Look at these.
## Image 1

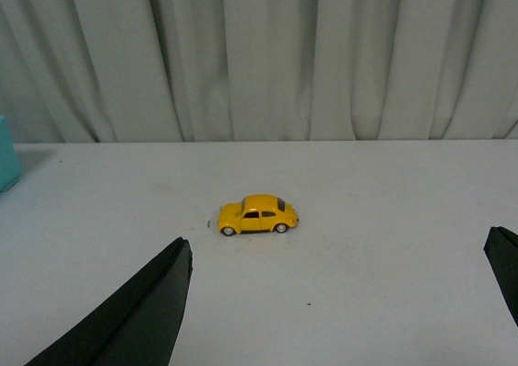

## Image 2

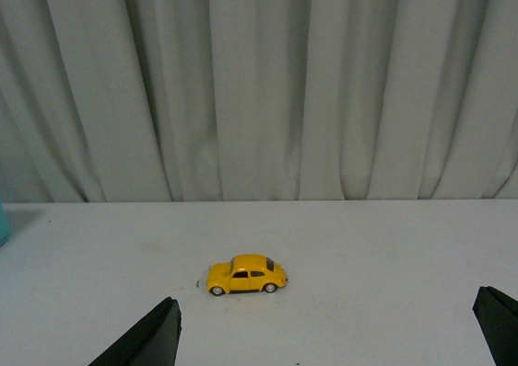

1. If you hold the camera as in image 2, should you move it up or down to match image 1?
Down
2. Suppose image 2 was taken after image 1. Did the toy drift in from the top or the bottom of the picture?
The top
